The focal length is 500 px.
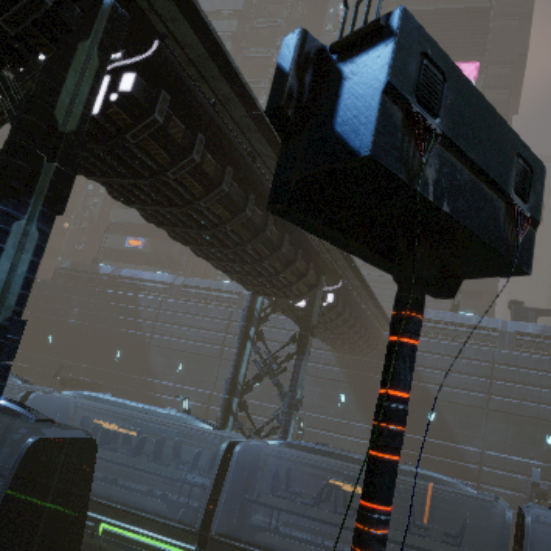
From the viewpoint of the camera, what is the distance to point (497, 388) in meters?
28.2

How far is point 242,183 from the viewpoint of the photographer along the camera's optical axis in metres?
12.7

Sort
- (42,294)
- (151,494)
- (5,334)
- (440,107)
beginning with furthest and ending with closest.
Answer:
(42,294), (151,494), (5,334), (440,107)

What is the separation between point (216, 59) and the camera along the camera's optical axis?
31.0ft

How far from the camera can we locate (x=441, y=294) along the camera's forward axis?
5.41 m

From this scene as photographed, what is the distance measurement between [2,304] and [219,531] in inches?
410

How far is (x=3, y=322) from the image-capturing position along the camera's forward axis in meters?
7.34

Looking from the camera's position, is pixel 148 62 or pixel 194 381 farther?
pixel 194 381

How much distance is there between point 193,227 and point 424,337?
2200 cm

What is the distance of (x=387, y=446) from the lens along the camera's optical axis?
3934mm

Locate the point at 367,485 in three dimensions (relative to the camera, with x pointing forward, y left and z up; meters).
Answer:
(3.93, -0.76, -1.71)

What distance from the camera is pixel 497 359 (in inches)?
1132

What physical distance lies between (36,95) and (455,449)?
2798 cm

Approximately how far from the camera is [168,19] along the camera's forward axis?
8.80m

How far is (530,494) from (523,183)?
2574 cm

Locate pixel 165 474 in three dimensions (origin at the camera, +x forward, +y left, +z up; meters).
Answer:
(15.59, 3.36, -6.21)

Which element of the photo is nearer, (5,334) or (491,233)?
(491,233)

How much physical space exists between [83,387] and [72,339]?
576 centimetres

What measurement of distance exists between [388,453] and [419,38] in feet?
10.7

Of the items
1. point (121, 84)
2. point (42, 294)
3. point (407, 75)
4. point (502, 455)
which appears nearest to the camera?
point (407, 75)

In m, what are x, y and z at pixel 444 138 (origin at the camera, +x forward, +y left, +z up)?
(3.95, -1.38, 1.10)

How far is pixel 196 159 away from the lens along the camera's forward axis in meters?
10.4

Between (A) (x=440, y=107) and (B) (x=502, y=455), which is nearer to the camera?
(A) (x=440, y=107)
